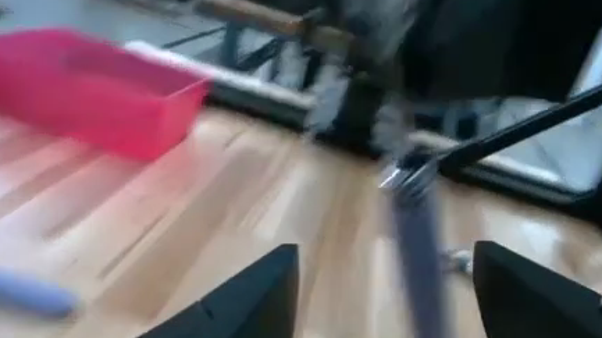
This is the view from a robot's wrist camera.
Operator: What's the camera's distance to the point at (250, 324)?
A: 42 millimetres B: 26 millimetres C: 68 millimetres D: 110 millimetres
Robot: C
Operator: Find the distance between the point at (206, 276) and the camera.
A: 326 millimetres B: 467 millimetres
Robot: A
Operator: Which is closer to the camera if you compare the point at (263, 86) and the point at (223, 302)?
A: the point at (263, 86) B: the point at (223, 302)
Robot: B
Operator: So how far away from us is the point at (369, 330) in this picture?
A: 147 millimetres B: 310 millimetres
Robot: B
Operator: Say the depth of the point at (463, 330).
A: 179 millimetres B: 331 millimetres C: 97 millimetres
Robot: B
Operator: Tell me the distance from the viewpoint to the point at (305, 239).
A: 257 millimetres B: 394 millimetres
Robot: B
